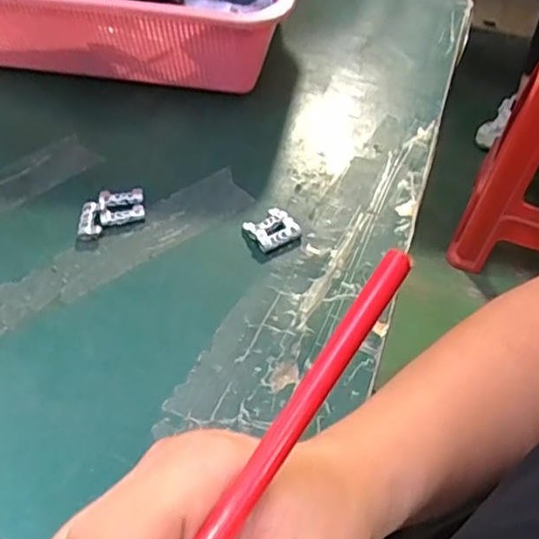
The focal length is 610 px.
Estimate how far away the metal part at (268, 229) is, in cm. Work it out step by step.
Edges: (250, 244), (294, 220)
True span ~ 3.4 cm
Span in pixels = sqrt((294 - 250)**2 + (244 - 220)**2) = 50 px
Depth = focal length * true span / span in pixels = 610 * 3.4 / 50 = 41.5 cm
